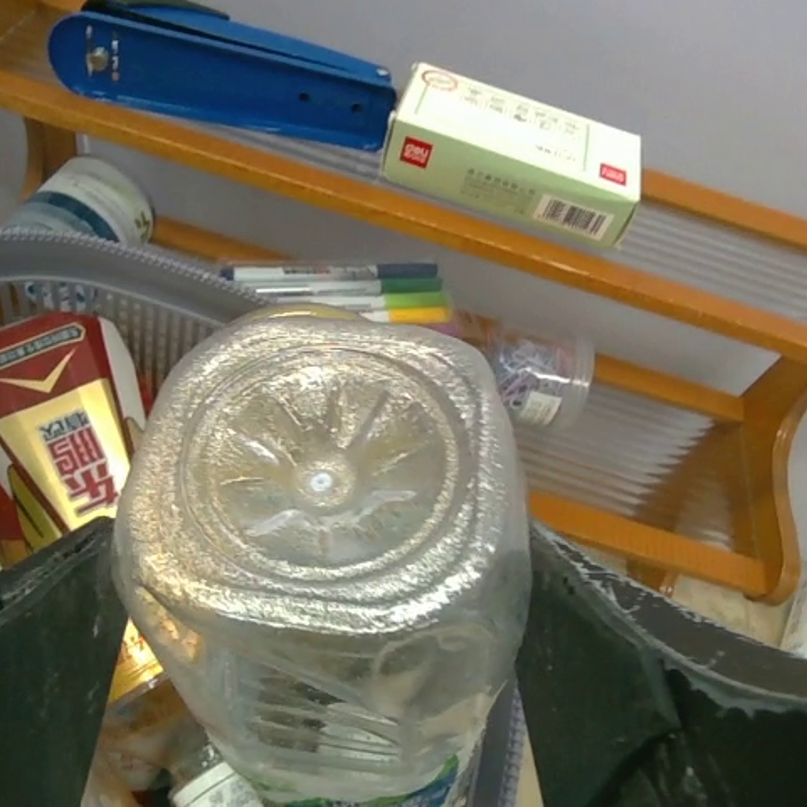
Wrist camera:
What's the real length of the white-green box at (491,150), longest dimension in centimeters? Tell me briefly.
Best guess, 11.0cm.

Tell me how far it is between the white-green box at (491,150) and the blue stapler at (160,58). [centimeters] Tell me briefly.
roughly 15.4cm

